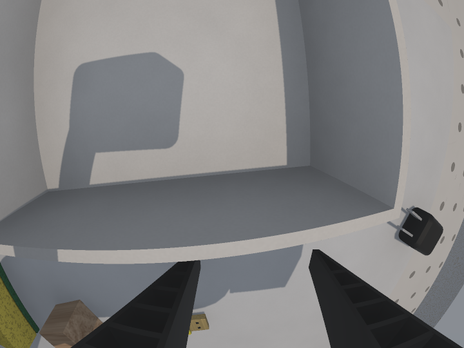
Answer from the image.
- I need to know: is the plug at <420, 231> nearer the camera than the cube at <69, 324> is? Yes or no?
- no
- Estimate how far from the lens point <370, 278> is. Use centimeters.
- 13.2 cm
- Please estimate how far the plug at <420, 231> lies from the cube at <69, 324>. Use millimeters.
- 229 mm
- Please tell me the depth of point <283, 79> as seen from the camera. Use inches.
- 3.4 in
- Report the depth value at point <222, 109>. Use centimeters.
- 8.6 cm
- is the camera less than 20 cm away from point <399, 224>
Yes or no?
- yes
